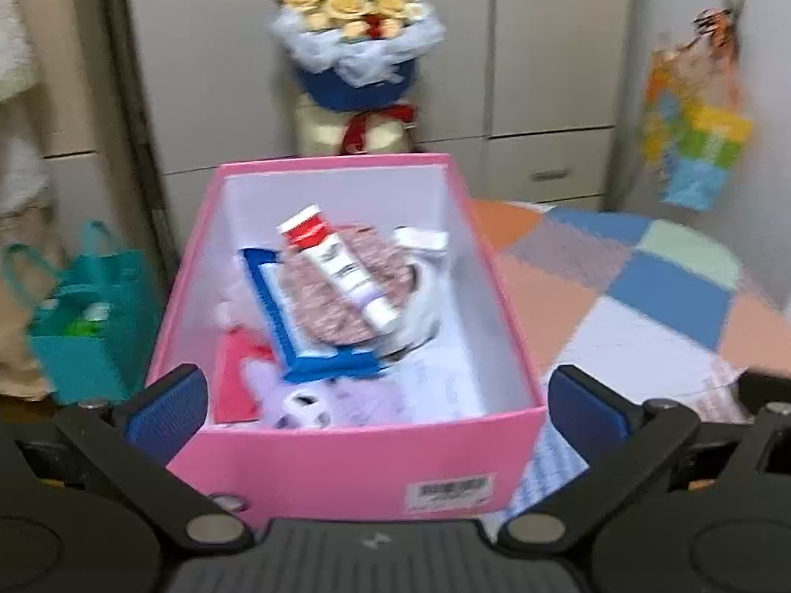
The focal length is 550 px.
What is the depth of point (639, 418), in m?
0.09
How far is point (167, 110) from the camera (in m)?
1.00
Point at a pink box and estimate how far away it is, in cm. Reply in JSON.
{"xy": [375, 473], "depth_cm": 26.3}
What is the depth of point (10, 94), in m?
0.86
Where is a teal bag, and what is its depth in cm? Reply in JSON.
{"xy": [102, 364], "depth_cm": 88.9}
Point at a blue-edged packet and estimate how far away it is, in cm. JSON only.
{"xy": [306, 361], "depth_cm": 35.4}
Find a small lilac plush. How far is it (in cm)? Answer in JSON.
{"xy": [343, 400], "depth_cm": 34.3}
